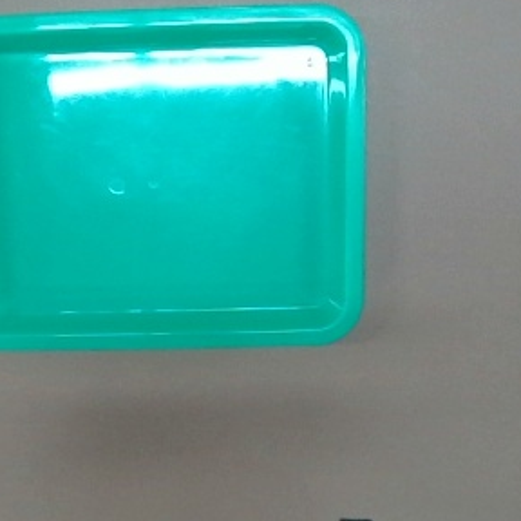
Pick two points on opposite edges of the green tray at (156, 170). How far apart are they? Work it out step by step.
True span ≈ 26.6 cm
Edge pixels: (148, 10), (157, 348)
Span in pixels = √((157 − 148)² + (348 − 10)²) = 338 px
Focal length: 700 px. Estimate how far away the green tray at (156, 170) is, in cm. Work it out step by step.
Distance = focal length × true span ÷ span in pixels = 700 × 26.6 ÷ 338 = 55.1 cm
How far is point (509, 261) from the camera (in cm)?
57.4
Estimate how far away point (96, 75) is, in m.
0.566
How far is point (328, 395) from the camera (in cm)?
59.8
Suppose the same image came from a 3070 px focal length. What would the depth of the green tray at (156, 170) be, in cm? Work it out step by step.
Distance = focal length × true span ÷ span in pixels = 3070 × 26.6 ÷ 338 = 241.6 cm
